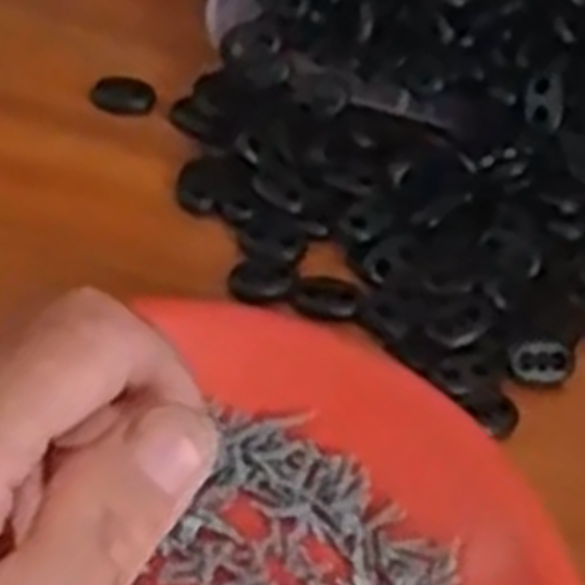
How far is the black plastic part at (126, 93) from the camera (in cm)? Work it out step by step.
Edges: (88, 94), (157, 98)
Real span ≈ 2.4 cm
Apparent span = sqrt((157 - 88)^2 + (98 - 94)^2) = 69 px
Focal length ≈ 1500 px
Depth = focal length * real span / apparent span = 1500 * 2.4 / 69 = 52.2 cm
